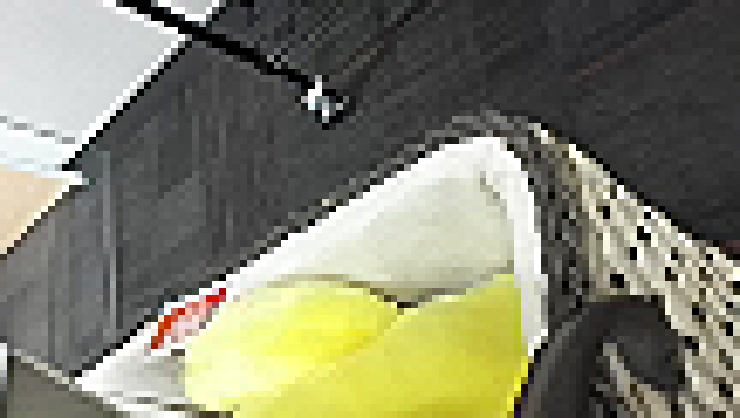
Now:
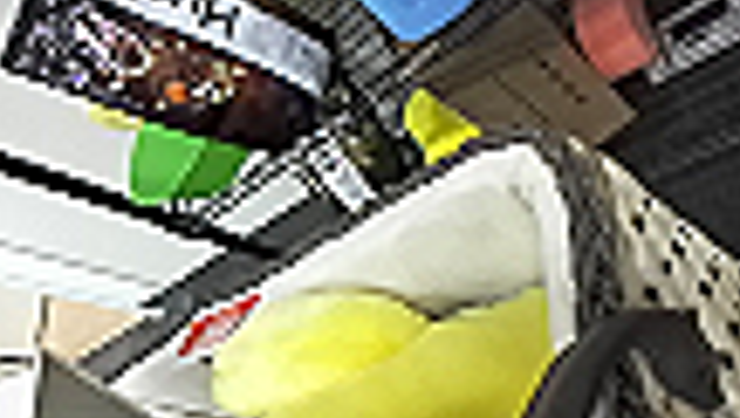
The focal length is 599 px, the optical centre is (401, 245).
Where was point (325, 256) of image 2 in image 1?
moved
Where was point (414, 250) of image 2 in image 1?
moved
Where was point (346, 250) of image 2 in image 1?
moved
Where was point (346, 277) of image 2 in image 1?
moved
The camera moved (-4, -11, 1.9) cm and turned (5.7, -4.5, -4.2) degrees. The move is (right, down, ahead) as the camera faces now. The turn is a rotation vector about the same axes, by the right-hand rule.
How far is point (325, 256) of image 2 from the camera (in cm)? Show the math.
Match in image 1: it moved, so can't triangulate
Depth ≈ 37.0 cm
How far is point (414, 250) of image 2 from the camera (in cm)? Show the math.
Match in image 1: it moved, so can't triangulate
Depth ≈ 35.3 cm
